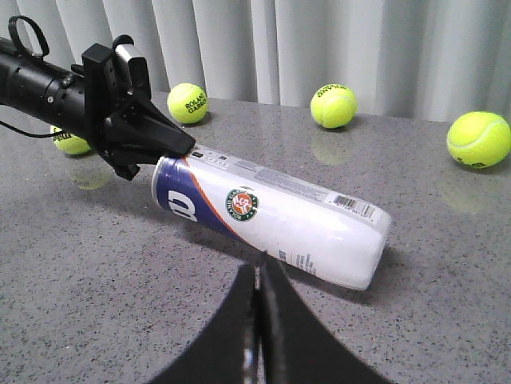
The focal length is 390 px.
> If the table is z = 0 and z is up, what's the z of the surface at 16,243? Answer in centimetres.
It's 0.0 centimetres up.
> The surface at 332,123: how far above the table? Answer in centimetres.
Its height is 1.8 centimetres.
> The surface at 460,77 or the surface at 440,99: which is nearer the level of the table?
It's the surface at 440,99.
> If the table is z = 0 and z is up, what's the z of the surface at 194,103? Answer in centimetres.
It's 4.1 centimetres up.
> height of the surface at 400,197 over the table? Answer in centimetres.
Its height is 0.0 centimetres.
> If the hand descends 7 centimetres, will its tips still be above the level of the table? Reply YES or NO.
YES
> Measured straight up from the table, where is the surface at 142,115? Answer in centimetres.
Its height is 12.7 centimetres.
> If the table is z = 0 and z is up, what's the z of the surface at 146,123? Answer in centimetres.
Its height is 12.2 centimetres.
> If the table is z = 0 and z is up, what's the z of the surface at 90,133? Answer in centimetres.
Its height is 11.7 centimetres.
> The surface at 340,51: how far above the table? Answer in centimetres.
Its height is 9.3 centimetres.
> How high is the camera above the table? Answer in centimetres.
The camera is at 26.3 centimetres.
